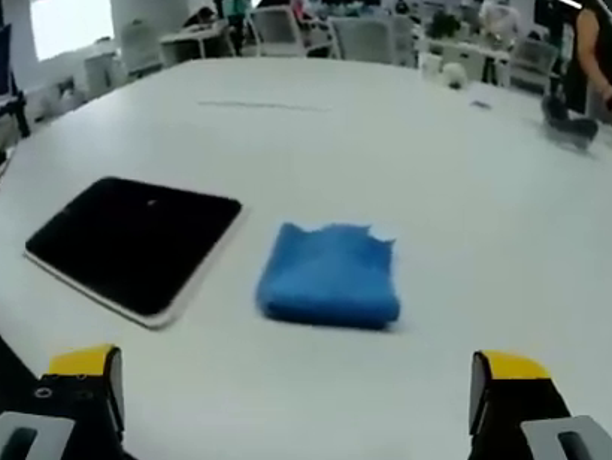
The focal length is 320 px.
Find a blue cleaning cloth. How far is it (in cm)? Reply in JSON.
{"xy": [326, 277], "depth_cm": 22.3}
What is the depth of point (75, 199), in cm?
34.5
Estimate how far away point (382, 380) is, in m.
0.171
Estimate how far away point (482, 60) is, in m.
2.154
